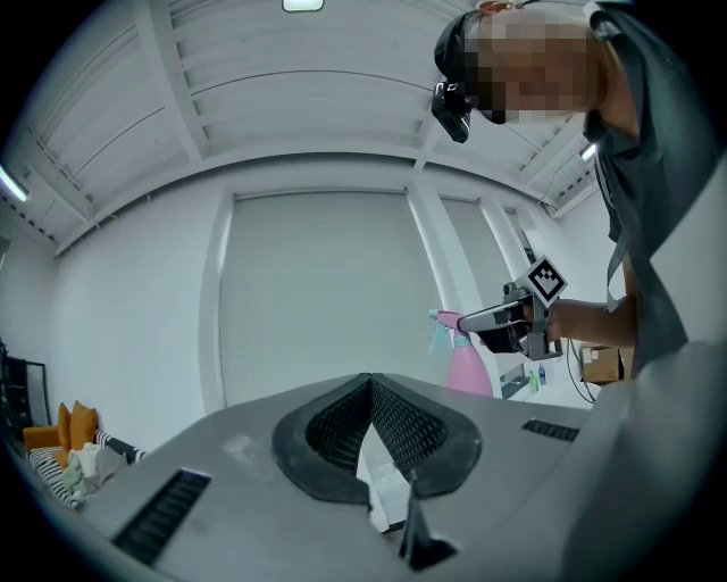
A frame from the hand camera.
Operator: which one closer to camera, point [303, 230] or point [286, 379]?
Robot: point [286, 379]
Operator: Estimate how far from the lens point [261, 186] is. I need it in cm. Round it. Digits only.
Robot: 113
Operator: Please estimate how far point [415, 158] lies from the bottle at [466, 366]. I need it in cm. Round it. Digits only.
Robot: 166
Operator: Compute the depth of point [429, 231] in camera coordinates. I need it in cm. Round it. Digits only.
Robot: 126
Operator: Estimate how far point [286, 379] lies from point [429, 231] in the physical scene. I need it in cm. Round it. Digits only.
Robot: 142
